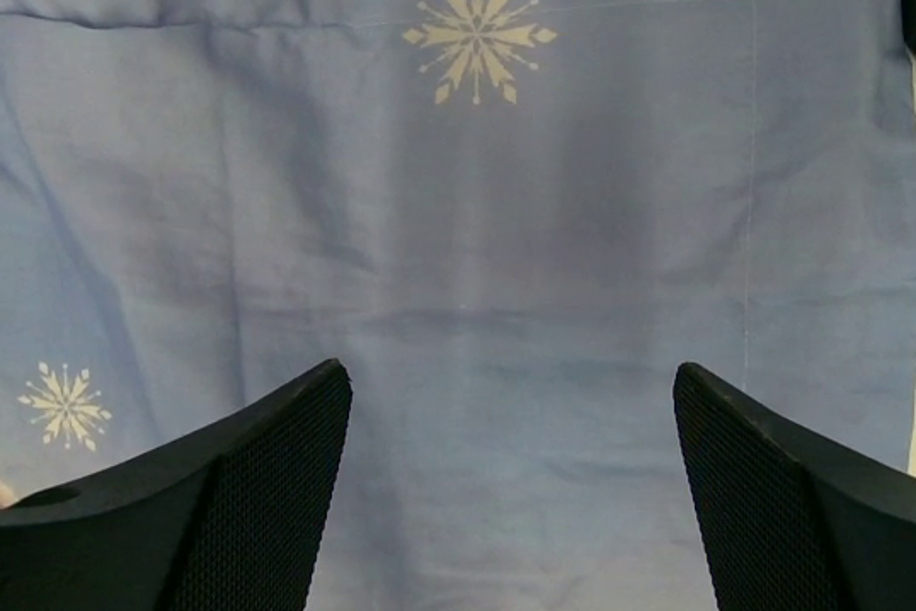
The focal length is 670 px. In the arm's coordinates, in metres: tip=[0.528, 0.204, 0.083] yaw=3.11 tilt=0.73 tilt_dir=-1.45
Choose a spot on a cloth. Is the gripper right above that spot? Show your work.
Cloth: at (515, 150)
Where the gripper would land: (537, 323)
Offset right in the picture ≈ -0.007 m
Offset up in the picture ≈ 0.052 m
Picture right, in the arm's axes = (cos(yaw), sin(yaw)) = (cos(3.11), sin(3.11)) = (-1.000, 0.032)
Picture up, in the arm's axes = (-sin(yaw), cos(yaw)) = (-0.032, -1.000)
Move = offset right × picture right + offset up × picture up = -0.007 × (-1.000, 0.032) + 0.052 × (-0.032, -1.000) = (0.005, -0.052) m
Goal = tip + move = (0.528, 0.204) + (0.005, -0.052) = (0.533, 0.152) m
Length of the move = √(0.005² + (-0.052)²) = 0.052 m
Lined up (within 0.02 m)? 0.052 ≥ 0.02, so no
